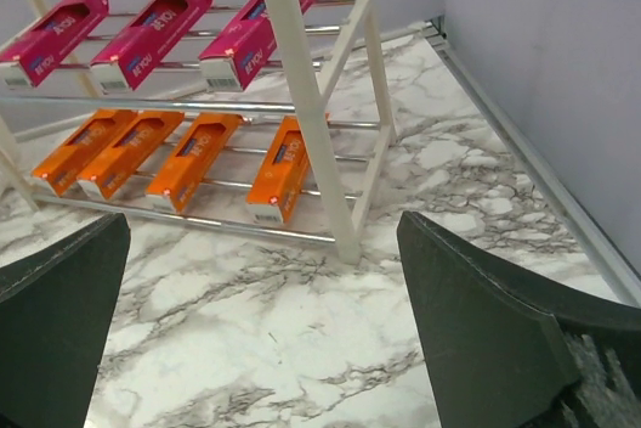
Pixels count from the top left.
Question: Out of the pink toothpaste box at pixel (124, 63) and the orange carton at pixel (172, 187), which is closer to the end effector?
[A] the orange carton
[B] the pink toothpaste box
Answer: B

